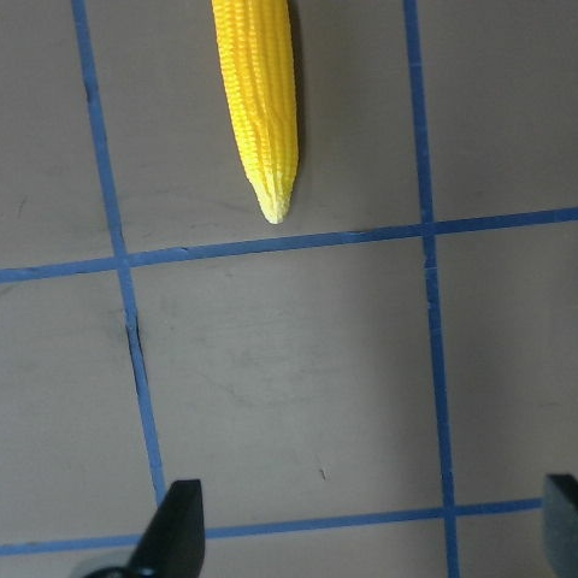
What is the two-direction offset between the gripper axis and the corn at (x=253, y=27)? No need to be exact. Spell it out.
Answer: six centimetres to the left, twenty-one centimetres up
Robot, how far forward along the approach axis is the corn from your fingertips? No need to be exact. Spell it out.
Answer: twenty-three centimetres
